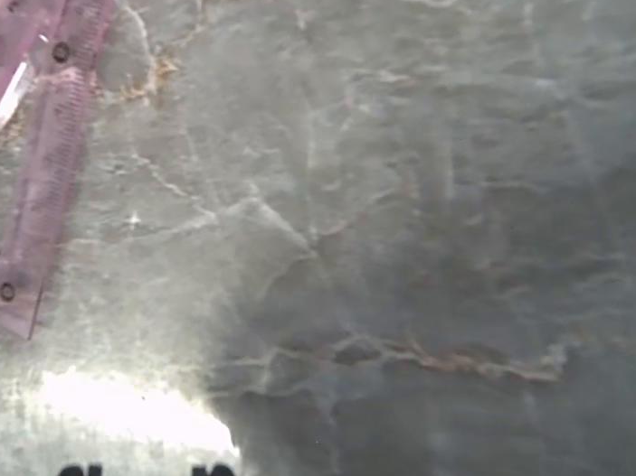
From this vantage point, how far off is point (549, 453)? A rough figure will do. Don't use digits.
Twelve centimetres.

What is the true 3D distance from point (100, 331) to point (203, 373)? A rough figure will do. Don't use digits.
Two centimetres.

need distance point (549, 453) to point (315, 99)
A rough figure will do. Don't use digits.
Six centimetres.

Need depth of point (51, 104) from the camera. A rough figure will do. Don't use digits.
Twelve centimetres.

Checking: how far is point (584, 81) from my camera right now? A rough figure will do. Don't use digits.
Eleven centimetres.

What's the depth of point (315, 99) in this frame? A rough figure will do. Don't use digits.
Eleven centimetres.

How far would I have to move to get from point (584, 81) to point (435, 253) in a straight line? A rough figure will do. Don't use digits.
Three centimetres.

